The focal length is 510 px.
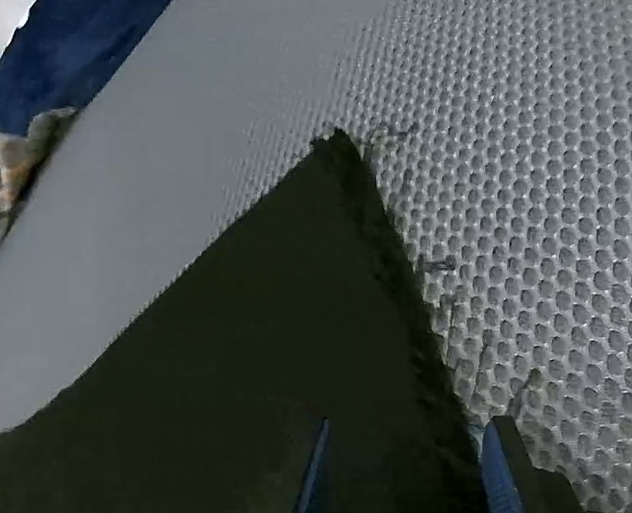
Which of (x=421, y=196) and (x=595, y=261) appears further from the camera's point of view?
(x=421, y=196)

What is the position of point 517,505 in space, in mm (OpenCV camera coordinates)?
(34, 43, 76)

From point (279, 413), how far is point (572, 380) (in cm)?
9.4

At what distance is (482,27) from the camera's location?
15.7 cm

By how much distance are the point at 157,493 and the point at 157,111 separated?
0.767 ft

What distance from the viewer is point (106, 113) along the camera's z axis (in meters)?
0.426

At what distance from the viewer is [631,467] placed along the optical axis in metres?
0.087

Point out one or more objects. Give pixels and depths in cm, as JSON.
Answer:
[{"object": "pants", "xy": [260, 334], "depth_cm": 17.9}]

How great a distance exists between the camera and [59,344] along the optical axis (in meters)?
0.333

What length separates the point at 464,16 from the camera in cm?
16.6

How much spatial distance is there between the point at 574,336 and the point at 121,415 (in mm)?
210

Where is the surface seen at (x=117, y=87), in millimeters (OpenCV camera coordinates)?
(-188, -157, 434)

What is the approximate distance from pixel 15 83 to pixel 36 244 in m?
0.196

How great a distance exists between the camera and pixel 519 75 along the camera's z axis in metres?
0.142

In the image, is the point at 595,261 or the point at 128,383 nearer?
the point at 595,261

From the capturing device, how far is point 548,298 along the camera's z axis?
11.5 centimetres

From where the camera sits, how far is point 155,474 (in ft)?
0.655

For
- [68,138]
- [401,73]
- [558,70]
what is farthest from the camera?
[68,138]
